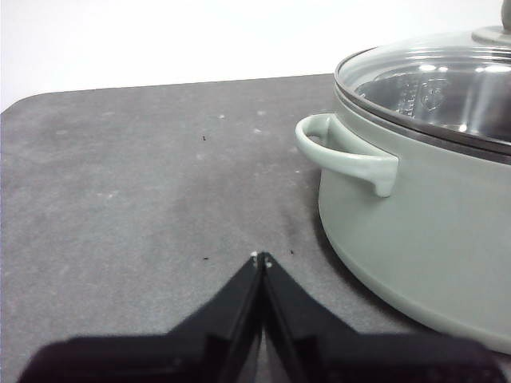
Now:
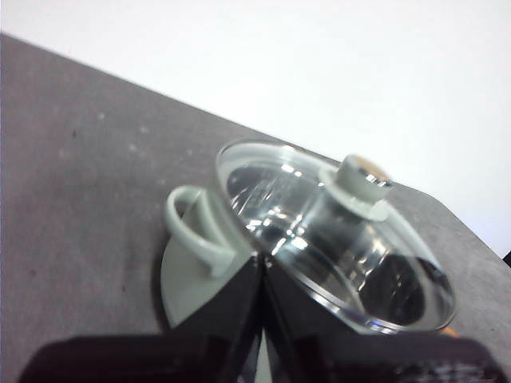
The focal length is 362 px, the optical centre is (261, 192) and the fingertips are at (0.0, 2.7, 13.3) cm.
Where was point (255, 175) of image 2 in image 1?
[390, 90]
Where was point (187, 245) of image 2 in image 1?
[334, 165]
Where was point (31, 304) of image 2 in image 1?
[212, 285]
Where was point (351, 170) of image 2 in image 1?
out of view
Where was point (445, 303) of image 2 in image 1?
out of view
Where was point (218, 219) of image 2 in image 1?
[361, 130]
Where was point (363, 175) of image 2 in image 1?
out of view
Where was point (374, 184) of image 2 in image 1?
out of view
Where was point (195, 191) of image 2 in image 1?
[323, 117]
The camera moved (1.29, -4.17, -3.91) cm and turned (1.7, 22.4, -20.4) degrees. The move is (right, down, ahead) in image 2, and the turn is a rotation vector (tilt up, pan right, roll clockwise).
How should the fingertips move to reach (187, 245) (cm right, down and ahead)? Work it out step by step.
Match in image 1: (334, 165)
Lens distortion: small
With the camera's turn undone = (334, 165) rotated by (-1.7, -22.4, 20.4) degrees = (197, 178)
Shift in y = 178 - 245 = -67 px
Pixels from centre = 178 - 192 = -14 px
Depth = (focal length * move down - pixels from centre * move ahead) / shift = (362 * (-4.17) - (-14) * (-3.91)) / (-67) = (-1509.54 - 54.74) / (-67) = -1564.28 / (-67) = 23.3 cm
Right of the camera = (x - centre x) * depth / focal length = (187 - 261) * 23.3 / 362 = -4.8 cm
Down from the camera = (y - centre y) * depth / focal length = (245 - 192) * 23.3 / 362 = 3.4 cm
From the fingertips = (right, down, depth) - fingertips = (-4.8, 3.4, 23.3) - (0.0, 2.7, 13.3) = (-4.8, 0.7, 10.0) cm
Would closing now pinch that exact spot? no
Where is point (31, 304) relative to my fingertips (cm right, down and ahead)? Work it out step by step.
Match in image 1: (212, 285)
Lens distortion: small
With the camera's turn undone = (212, 285) rotated by (-1.7, -22.4, 20.4) degrees = (14, 258)
Shift in y = 258 - 304 = -46 px
Pixels from centre = 258 - 192 = 66 px
Depth = (focal length * move down - pixels from centre * move ahead) / shift = (362 * (-4.17) - 66 * (-3.91)) / (-46) = (-1509.54 - (-258.06)) / (-46) = -1251.48 / (-46) = 27.2 cm
Right of the camera = (x - centre x) * depth / focal length = (31 - 261) * 27.2 / 362 = -17.3 cm
Down from the camera = (y - centre y) * depth / focal length = (304 - 192) * 27.2 / 362 = 8.4 cm
From the fingertips = (right, down, depth) - fingertips = (-17.3, 8.4, 27.2) - (0.0, 2.7, 13.3) = (-17.3, 5.7, 13.9) cm
Would closing now pinch that exact spot? no
